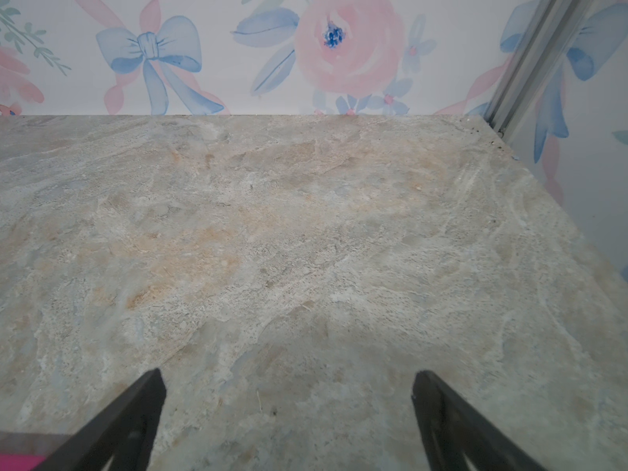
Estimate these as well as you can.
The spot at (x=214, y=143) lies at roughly 0.341 m from the camera.
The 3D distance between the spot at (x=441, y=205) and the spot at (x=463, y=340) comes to 0.137 m.
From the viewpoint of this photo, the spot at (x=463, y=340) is 0.196 m away.
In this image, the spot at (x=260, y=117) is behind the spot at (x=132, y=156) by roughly 0.080 m.
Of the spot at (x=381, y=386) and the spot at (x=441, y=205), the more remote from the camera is the spot at (x=441, y=205).
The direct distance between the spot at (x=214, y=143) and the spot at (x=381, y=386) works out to 0.317 m.
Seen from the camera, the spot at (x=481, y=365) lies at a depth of 0.187 m.
